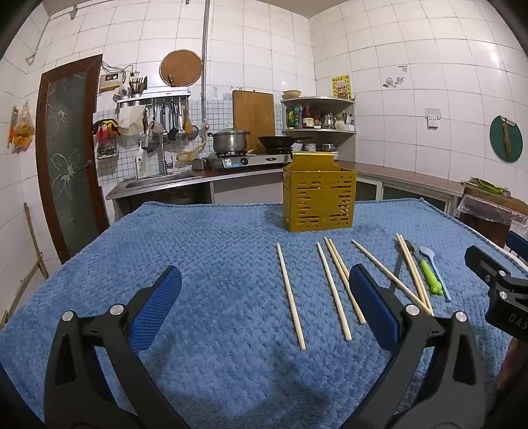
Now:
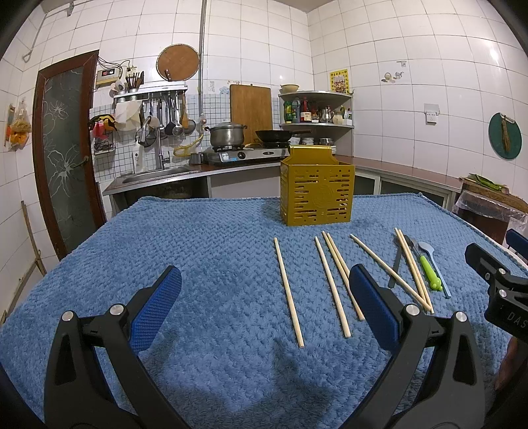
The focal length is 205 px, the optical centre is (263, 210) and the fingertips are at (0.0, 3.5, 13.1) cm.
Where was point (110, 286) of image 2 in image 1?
[114, 290]
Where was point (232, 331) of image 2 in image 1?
[235, 334]
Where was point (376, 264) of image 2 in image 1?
[377, 269]
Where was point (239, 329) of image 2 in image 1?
[242, 332]
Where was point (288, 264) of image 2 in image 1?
[290, 269]
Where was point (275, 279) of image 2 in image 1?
[277, 283]
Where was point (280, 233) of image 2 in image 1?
[282, 239]
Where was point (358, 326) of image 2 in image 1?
[359, 330]
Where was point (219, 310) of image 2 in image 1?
[222, 313]
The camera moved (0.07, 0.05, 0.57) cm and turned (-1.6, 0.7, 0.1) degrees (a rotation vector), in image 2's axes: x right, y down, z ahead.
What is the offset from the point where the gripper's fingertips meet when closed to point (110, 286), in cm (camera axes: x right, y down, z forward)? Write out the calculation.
In image 1: (114, 290)
Lens distortion: too large to triangulate
Depth ≈ 22.4 cm
Right of the camera ≈ -22.9 cm
Down from the camera ≈ 11.4 cm
Offset = (right, down, depth) - fingertips = (-22.9, 11.4, 22.4) - (0.0, 3.5, 13.1) = (-22.9, 7.9, 9.3) cm
Between the fingers? no
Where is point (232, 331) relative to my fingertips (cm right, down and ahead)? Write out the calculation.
In image 1: (235, 334)
Lens distortion: too large to triangulate
Depth ≈ 18.7 cm
Right of the camera ≈ -3.3 cm
Down from the camera ≈ 12.7 cm
Offset = (right, down, depth) - fingertips = (-3.3, 12.7, 18.7) - (0.0, 3.5, 13.1) = (-3.3, 9.2, 5.6) cm
Between the fingers? no
